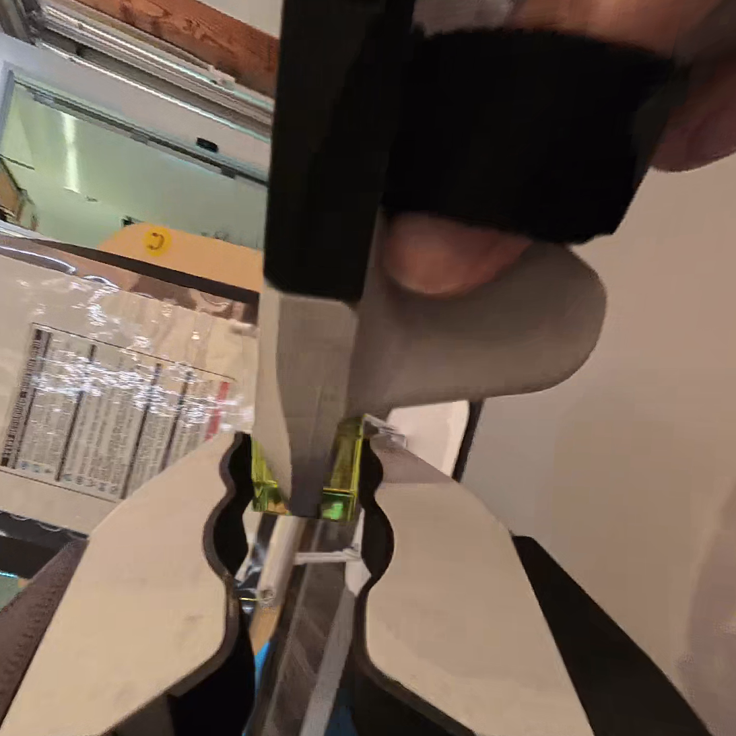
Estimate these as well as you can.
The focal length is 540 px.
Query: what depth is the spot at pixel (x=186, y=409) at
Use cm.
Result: 44 cm
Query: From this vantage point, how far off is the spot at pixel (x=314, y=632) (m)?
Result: 2.46 m
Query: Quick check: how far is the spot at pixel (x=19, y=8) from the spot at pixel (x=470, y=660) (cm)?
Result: 490 cm
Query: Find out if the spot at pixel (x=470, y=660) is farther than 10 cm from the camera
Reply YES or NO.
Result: NO
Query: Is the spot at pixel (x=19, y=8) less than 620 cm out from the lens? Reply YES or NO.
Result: YES
